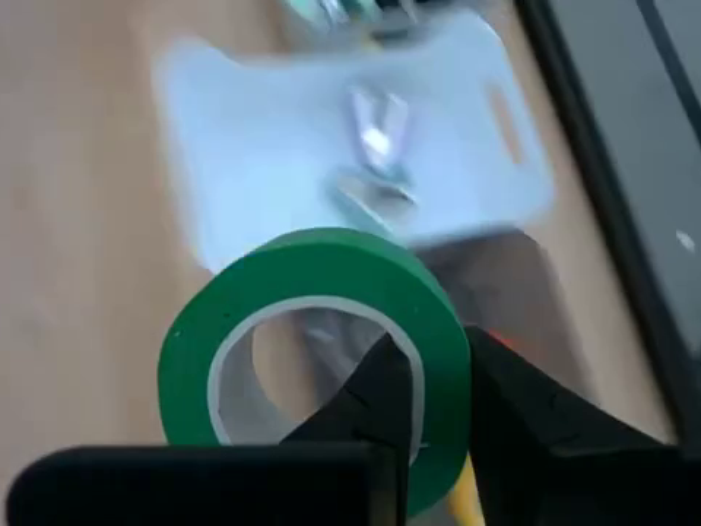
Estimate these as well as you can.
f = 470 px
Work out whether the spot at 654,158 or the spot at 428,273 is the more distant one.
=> The spot at 654,158
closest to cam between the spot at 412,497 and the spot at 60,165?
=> The spot at 412,497
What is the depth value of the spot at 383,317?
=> 0.085 m
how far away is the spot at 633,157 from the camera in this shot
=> 1.394 m
